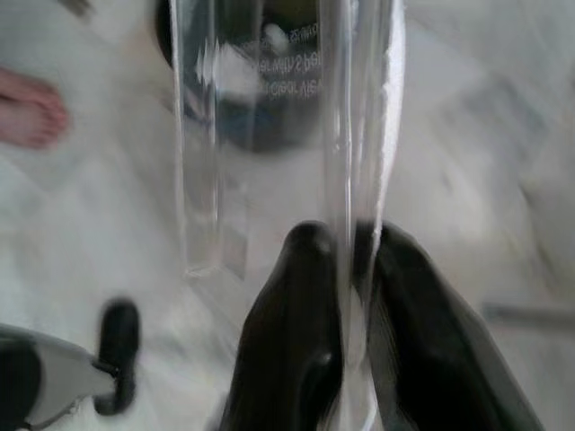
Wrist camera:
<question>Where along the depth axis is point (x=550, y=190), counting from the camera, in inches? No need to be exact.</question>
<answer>Around 32 inches.</answer>
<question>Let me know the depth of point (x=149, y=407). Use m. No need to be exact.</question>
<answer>Around 0.64 meters.</answer>
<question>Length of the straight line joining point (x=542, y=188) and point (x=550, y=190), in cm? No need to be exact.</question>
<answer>Around 2 centimeters.</answer>
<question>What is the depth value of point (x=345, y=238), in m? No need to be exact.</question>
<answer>Around 0.08 meters.</answer>
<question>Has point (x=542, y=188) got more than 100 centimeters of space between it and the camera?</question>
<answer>No.</answer>
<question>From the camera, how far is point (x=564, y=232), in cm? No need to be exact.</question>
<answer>Around 80 centimeters.</answer>
